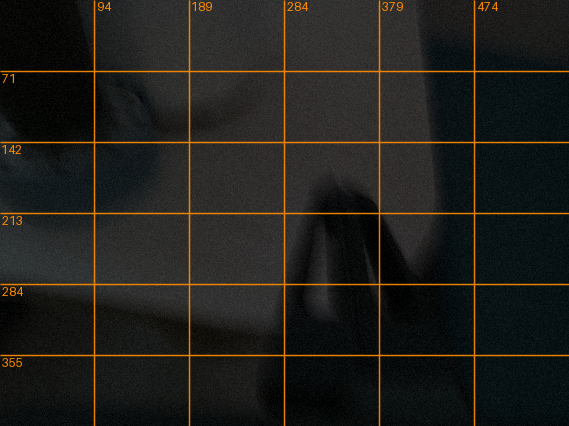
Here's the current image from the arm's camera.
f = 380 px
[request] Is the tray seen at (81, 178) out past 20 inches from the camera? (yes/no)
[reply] No.
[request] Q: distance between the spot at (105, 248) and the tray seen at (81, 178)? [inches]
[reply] It's about 2.0 inches.
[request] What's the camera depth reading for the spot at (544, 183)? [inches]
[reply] I'd estimate 29.0 inches.
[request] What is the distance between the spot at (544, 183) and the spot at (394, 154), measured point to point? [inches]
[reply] They're about 23.1 inches apart.
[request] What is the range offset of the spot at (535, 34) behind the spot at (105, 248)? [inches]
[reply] Around 34.3 inches deeper.
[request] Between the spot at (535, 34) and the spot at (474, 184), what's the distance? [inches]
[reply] The distance is about 30.2 inches.
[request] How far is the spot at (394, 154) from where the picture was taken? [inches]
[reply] Looks like 13.3 inches.
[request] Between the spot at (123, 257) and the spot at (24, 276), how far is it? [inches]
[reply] About 2.3 inches, straight-line.
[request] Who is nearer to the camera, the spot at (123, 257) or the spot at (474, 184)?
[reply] The spot at (123, 257) is closer to the camera.
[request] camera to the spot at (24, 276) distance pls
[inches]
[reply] Maybe 9.8 inches.
